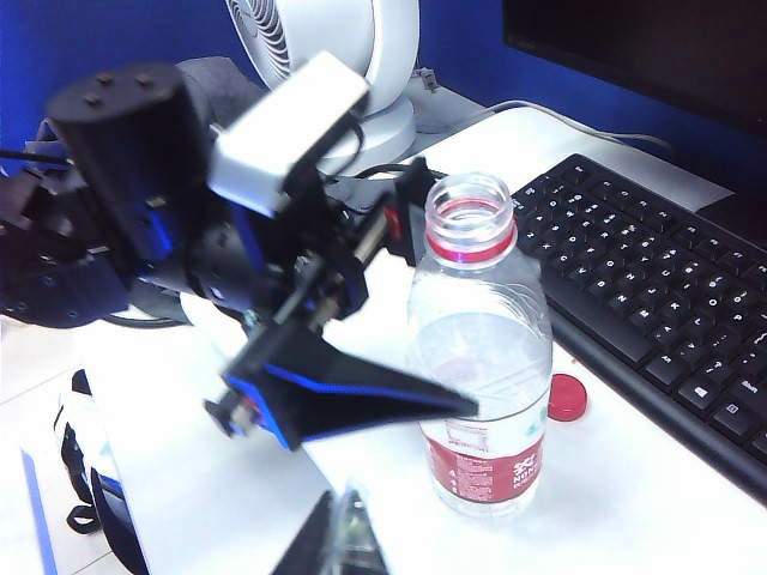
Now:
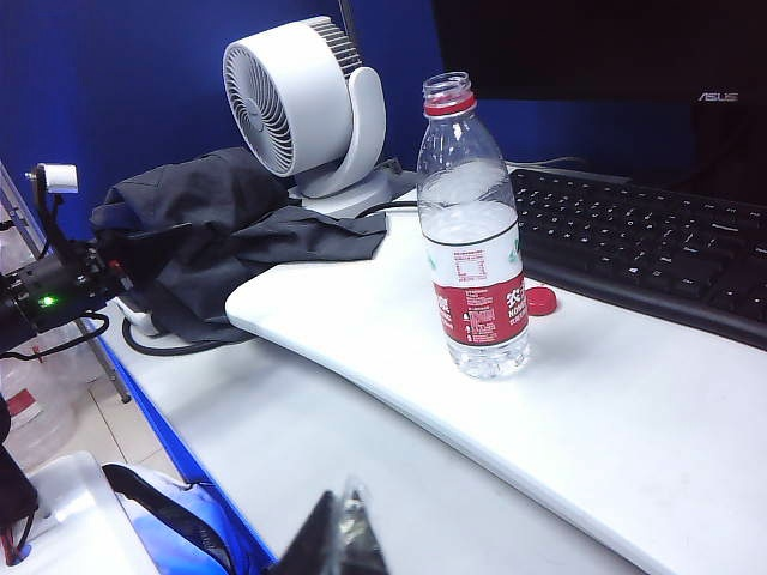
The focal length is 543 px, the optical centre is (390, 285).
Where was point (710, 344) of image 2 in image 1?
out of view
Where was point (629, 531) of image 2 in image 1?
out of view
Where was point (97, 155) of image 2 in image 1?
[47, 46]
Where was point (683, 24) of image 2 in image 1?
out of view
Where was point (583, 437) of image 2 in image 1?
out of view
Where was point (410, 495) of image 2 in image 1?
out of view
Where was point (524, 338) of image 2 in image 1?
[529, 490]
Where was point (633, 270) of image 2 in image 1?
[700, 392]
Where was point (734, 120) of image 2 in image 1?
out of view
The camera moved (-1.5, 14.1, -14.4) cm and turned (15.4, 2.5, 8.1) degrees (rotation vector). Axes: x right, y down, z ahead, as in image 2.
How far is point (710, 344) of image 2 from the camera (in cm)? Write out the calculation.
Match in image 1: out of view, so can't triangulate
Depth by eye: about 40.7 cm
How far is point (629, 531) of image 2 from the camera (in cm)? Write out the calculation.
Match in image 1: out of view, so can't triangulate
Depth by eye: about 30.3 cm
